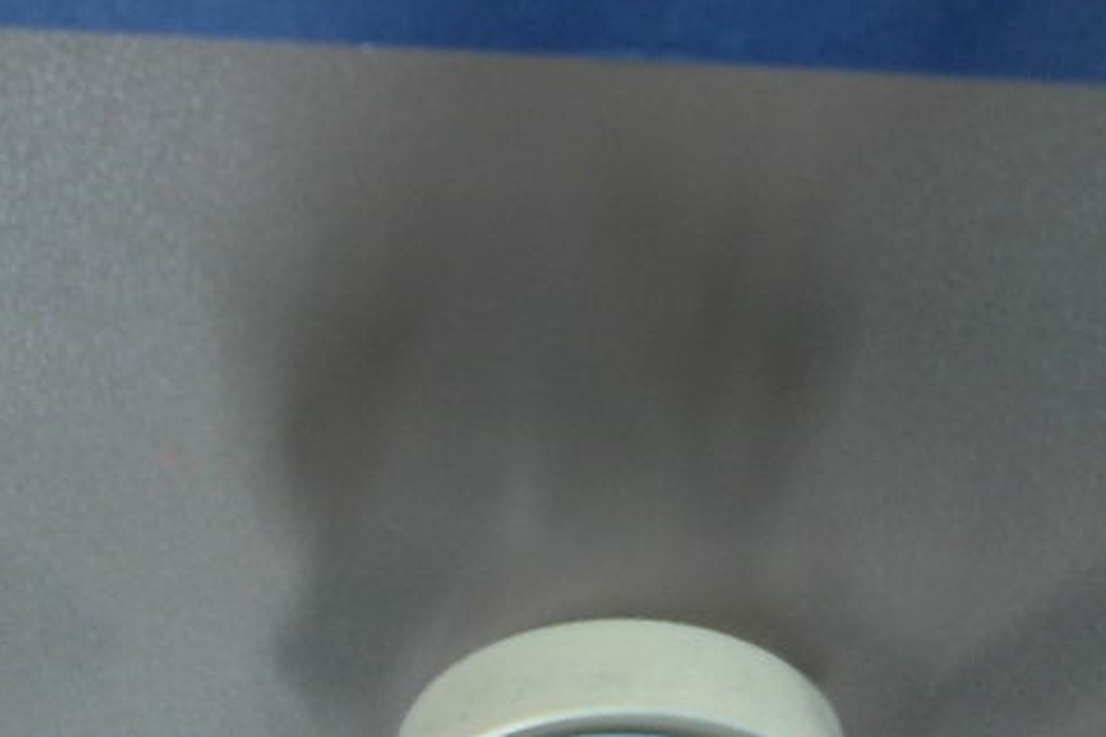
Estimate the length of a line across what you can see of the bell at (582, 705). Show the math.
True size ~ 5.8 cm
Edges: (412, 705), (830, 705)
Size in pixels = 830 - 412 = 418 px
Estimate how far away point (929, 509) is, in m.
0.132
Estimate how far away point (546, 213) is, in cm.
11.4
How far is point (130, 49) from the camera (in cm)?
10.6
